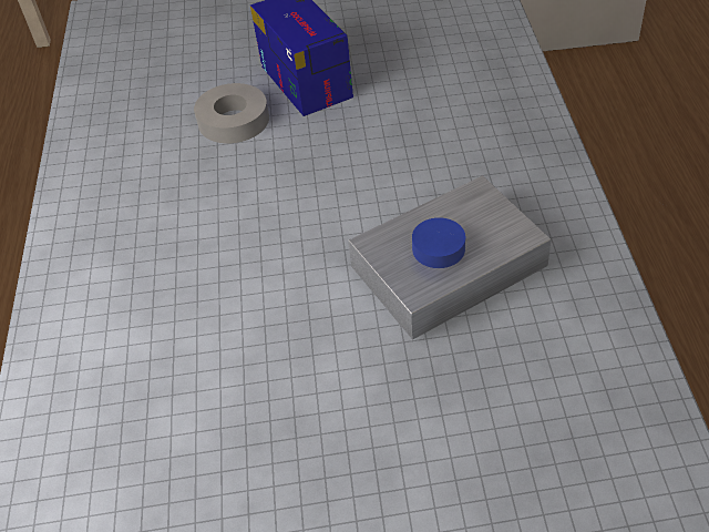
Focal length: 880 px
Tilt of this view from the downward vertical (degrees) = 42 deg
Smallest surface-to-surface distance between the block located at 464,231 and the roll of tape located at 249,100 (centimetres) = 19.8 cm
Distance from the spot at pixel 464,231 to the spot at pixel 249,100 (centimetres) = 28.2 cm
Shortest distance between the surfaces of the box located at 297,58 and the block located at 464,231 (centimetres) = 19.6 cm
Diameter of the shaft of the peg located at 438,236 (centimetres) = 4.3 cm
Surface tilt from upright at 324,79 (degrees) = 0 deg
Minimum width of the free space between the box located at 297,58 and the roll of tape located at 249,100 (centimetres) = 2.5 cm
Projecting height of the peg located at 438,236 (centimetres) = 1.4 cm
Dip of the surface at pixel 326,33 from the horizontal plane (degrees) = 0 deg
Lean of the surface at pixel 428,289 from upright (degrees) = 90 deg
